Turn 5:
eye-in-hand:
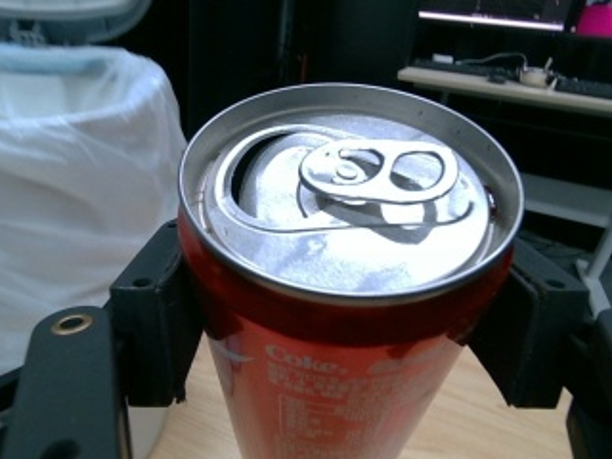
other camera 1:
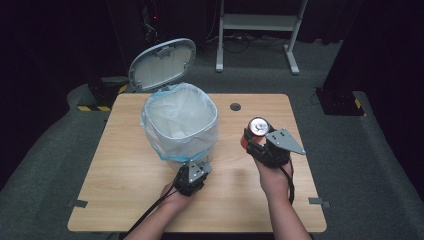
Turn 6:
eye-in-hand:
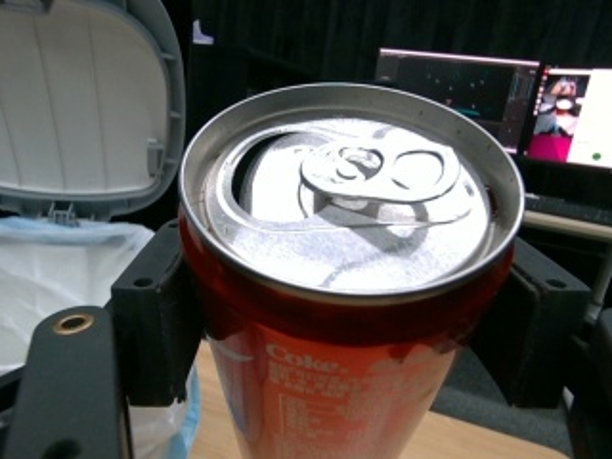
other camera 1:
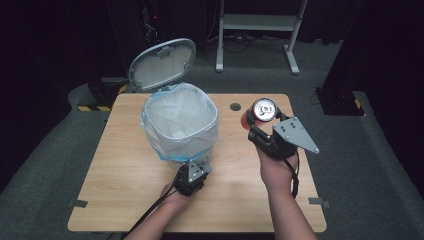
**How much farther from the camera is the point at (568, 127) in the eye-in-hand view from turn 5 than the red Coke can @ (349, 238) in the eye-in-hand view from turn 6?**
143.6 cm

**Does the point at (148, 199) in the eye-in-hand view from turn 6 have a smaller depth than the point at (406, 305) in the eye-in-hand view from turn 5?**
no

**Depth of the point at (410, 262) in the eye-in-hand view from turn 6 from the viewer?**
~7.0 cm

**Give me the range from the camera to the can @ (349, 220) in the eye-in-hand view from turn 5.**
~7.6 cm

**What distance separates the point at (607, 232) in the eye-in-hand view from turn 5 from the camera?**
~154.3 cm

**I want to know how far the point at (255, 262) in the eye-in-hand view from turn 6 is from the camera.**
~6.9 cm

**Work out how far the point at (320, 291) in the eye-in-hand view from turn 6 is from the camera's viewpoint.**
~6.2 cm

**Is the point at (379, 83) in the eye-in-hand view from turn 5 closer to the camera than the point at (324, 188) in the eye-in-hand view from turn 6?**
no

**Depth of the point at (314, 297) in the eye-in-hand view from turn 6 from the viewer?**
~6.3 cm

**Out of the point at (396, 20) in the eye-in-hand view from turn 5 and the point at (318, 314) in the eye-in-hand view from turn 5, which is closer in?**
the point at (318, 314) in the eye-in-hand view from turn 5

